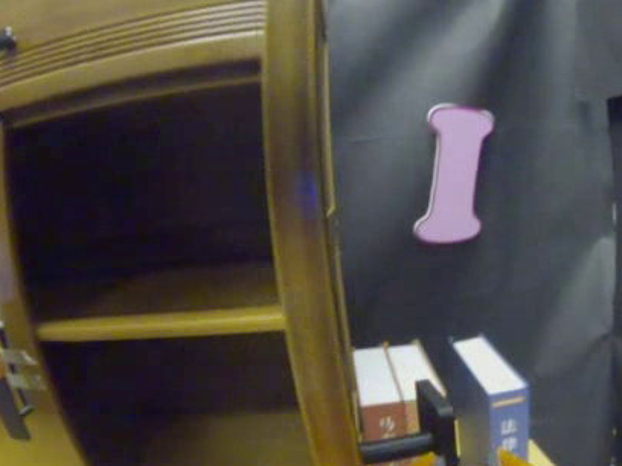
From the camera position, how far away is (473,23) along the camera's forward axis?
0.95 m

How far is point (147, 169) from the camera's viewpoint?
2.289 ft

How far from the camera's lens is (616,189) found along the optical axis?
89.1 centimetres

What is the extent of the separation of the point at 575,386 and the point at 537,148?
639 mm

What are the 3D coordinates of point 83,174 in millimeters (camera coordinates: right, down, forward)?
(-363, -105, 705)

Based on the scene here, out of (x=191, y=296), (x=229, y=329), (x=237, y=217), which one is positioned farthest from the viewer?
(x=237, y=217)

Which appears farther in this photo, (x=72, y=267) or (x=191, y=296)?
(x=72, y=267)

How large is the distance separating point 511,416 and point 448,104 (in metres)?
0.77

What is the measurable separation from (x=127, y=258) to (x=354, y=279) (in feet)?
1.63

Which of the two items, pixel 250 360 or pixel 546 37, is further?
pixel 546 37

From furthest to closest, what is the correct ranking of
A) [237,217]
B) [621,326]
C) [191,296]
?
[621,326]
[237,217]
[191,296]

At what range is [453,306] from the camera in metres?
1.02

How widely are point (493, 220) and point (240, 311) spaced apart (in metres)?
0.74

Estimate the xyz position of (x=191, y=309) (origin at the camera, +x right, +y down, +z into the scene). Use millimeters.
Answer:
(-112, 76, 437)

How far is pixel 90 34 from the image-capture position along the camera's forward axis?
14.54 inches

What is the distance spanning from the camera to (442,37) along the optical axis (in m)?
0.97

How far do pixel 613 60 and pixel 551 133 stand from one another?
249 millimetres

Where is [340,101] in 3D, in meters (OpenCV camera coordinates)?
(0.050, -0.311, 0.993)

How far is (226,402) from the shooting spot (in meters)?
0.76

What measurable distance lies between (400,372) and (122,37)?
46.1 cm

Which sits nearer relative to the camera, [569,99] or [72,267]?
[72,267]

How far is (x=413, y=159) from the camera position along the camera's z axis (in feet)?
3.25

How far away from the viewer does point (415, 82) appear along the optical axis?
97.6 cm
